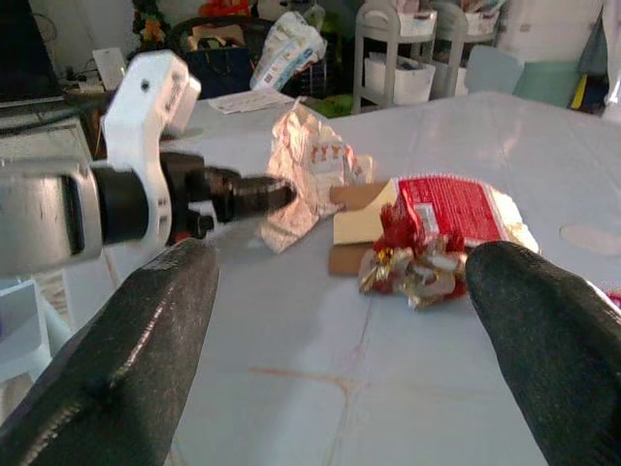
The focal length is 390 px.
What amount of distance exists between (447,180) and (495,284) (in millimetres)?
286

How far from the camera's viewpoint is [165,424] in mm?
70

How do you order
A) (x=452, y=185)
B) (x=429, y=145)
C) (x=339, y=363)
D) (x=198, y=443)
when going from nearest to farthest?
1. (x=198, y=443)
2. (x=339, y=363)
3. (x=452, y=185)
4. (x=429, y=145)

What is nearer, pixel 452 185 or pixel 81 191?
pixel 81 191

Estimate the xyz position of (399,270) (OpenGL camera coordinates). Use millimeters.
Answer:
(58, -27, -254)

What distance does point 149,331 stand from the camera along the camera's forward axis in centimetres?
6.3

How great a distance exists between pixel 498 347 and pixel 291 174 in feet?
0.881

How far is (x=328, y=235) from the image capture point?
0.338 meters

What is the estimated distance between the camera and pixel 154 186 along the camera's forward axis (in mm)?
230

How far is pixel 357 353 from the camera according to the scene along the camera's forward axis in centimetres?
23.3

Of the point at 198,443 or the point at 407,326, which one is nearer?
the point at 198,443

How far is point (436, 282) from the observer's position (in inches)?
9.67

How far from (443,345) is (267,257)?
14.6 cm

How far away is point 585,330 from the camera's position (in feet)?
0.213

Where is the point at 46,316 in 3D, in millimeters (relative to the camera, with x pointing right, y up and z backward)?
(-658, -218, -969)

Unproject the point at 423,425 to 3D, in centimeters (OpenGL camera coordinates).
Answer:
(5.7, -9.9, -19.5)

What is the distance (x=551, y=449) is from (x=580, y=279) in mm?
31

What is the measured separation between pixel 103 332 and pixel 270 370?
0.174 meters

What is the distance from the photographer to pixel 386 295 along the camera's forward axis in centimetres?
27.4

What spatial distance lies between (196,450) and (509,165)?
457 mm

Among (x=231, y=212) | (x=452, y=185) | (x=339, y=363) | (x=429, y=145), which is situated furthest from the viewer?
(x=429, y=145)

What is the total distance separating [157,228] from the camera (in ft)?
0.778
